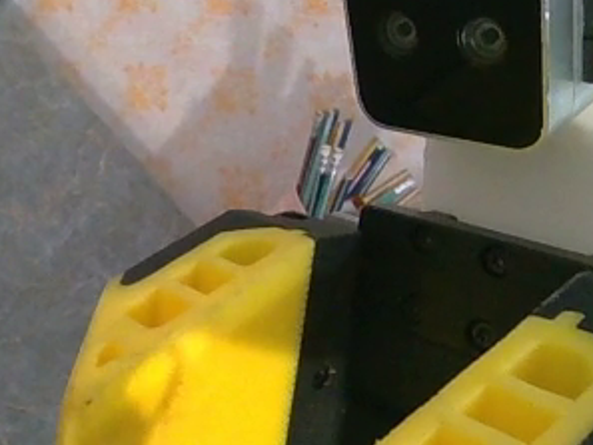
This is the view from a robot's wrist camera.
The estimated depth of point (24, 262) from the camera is 49 cm.
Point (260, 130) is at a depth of 74 cm.
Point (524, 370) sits 12 cm from the camera.
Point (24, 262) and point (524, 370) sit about 42 cm from each other.
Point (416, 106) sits 16 cm from the camera.
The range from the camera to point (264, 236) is 16 cm.
